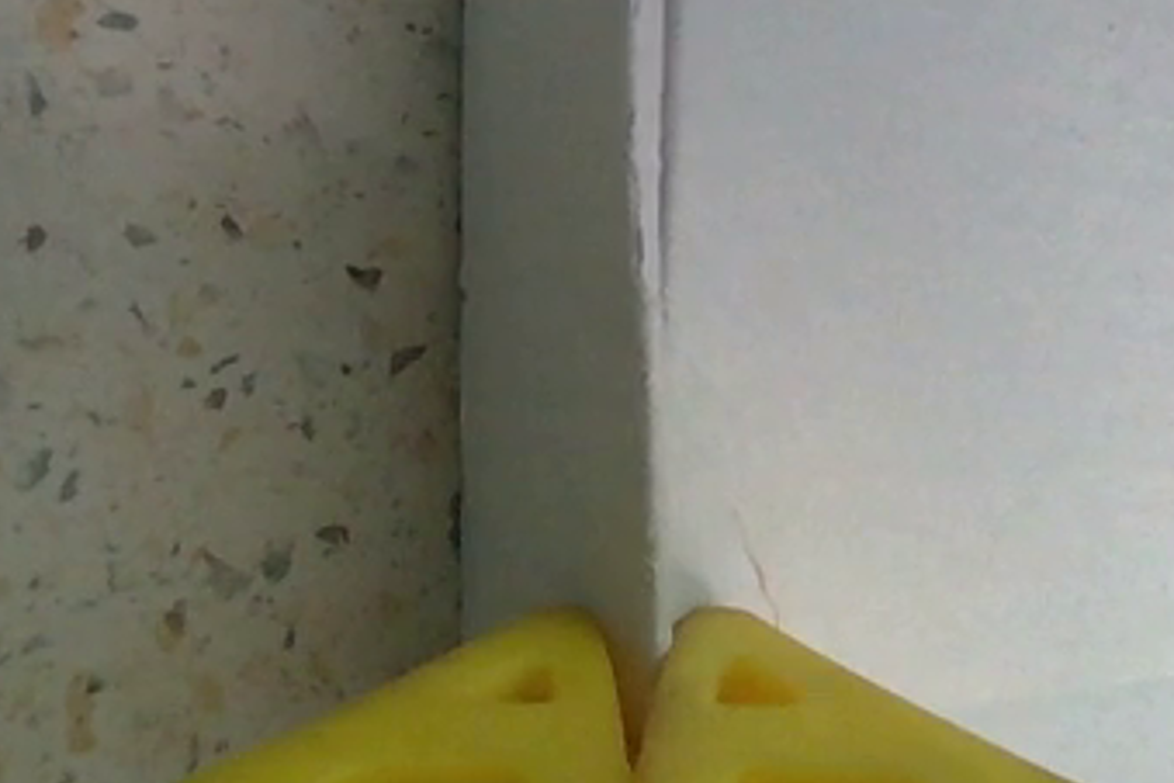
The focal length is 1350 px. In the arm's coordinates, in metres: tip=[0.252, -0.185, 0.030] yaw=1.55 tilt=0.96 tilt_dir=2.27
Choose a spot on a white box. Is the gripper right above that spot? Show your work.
White box: pixel (1078, 258)
Where the gripper would land: (435, 648)
Offset right in the image ≈ 0.043 m
Offset up in the image ≈ 0.032 m
Image right, in the arm's axes = (cos(yaw), sin(yaw)) = (cos(1.55), sin(1.55)) = (0.021, 1.000)
Image up, in the arm's axes = (-sin(yaw), cos(yaw)) = (-1.000, 0.021)
Move = offset right × image right + offset up × image up = 0.043 × (0.021, 1.000) + 0.032 × (-1.000, 0.021) = (-0.031, 0.044) m
Target = tip + move = (0.252, -0.185) + (-0.031, 0.044) = (0.221, -0.141) m
Length of the move = √((-0.031)² + 0.044²) = 0.054 m
Lined up (within 0.02 m)? 0.054 ≥ 0.02, so no
